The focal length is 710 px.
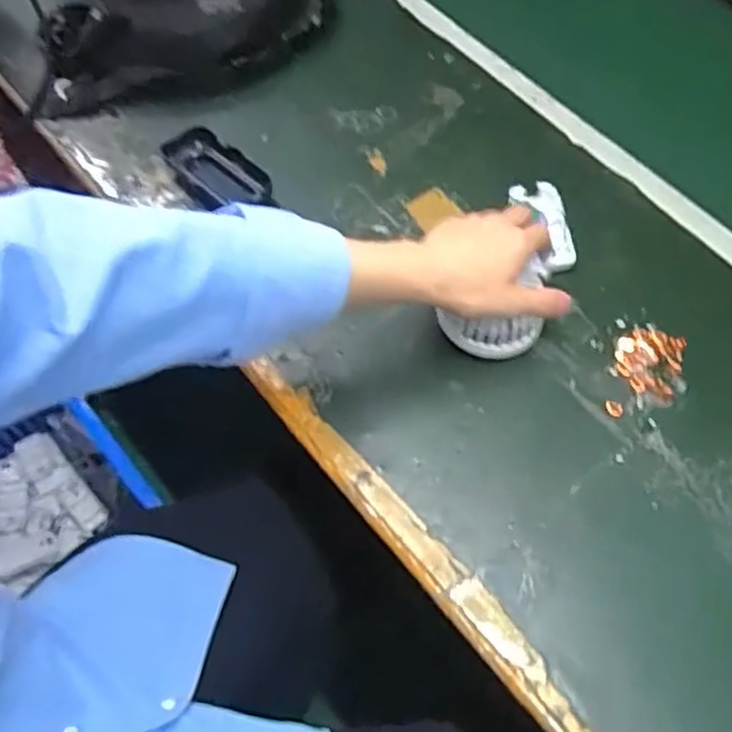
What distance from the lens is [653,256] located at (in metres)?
0.625

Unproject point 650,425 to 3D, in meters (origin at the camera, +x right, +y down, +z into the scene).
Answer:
(0.230, 0.048, 0.541)

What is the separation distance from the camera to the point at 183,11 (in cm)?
73.2

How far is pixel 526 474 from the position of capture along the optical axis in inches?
20.84

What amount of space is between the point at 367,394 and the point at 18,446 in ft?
2.843

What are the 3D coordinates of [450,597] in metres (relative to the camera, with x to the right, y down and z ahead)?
(0.060, 0.163, 0.487)

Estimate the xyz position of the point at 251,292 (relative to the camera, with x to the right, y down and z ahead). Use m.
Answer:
(-0.066, -0.044, 0.447)

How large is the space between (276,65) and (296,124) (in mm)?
75

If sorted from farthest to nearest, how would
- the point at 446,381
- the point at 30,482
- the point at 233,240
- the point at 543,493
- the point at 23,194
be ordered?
the point at 30,482 > the point at 446,381 > the point at 543,493 > the point at 233,240 > the point at 23,194

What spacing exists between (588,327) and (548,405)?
0.091 metres

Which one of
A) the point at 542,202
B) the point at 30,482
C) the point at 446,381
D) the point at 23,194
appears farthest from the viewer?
the point at 30,482

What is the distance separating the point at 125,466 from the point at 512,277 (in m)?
0.601

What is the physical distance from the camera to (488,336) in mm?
562

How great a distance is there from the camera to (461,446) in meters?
0.549

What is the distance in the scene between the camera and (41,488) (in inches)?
46.93

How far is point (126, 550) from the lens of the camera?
62.5 centimetres

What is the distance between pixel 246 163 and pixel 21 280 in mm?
340

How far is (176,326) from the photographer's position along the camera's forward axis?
43.8cm

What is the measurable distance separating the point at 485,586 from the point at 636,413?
0.617 feet

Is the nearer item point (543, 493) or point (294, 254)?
point (294, 254)

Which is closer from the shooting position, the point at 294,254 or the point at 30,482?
the point at 294,254

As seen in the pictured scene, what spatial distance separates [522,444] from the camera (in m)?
0.542

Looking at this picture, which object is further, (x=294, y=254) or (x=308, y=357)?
(x=308, y=357)
